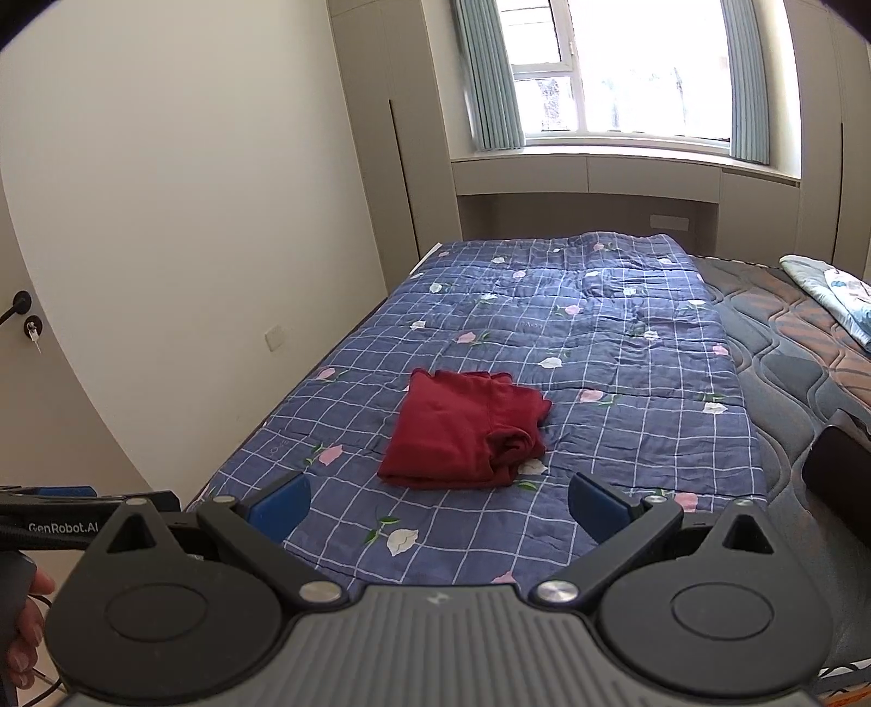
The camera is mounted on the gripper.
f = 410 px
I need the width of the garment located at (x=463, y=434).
Close to 24.0 cm.
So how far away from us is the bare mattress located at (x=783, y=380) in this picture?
About 68.0 cm.
